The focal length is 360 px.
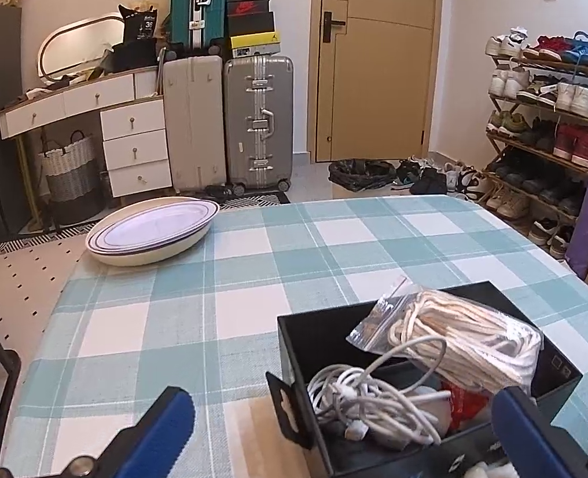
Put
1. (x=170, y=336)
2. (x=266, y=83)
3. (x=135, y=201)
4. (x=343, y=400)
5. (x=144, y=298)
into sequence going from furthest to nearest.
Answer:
(x=135, y=201)
(x=266, y=83)
(x=144, y=298)
(x=170, y=336)
(x=343, y=400)

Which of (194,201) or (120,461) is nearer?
(120,461)

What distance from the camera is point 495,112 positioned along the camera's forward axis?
151.2 centimetres

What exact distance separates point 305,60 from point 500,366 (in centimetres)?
228.1

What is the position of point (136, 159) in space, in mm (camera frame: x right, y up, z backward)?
(-824, 428, -1702)

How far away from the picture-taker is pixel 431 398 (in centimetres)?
18.5

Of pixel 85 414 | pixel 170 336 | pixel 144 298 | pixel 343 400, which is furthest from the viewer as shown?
pixel 144 298

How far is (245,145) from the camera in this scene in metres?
1.782

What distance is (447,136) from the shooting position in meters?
2.335

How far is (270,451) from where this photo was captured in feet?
0.692

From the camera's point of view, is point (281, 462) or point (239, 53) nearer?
point (281, 462)

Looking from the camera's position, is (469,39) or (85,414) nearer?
(85,414)

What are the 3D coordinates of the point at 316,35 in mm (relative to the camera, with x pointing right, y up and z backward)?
(100, 1316, -2019)

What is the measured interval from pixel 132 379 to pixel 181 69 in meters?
1.642

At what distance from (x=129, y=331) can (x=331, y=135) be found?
2.245 metres

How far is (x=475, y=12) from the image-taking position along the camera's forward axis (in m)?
1.758

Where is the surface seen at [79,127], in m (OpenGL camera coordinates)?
(-1.322, 0.710, -1.817)

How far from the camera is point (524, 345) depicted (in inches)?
6.89

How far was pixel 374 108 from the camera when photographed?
2333mm

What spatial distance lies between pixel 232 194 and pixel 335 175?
766 millimetres

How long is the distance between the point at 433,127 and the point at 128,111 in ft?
6.819

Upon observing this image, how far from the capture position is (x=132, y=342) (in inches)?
12.23

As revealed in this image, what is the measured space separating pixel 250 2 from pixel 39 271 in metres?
1.656
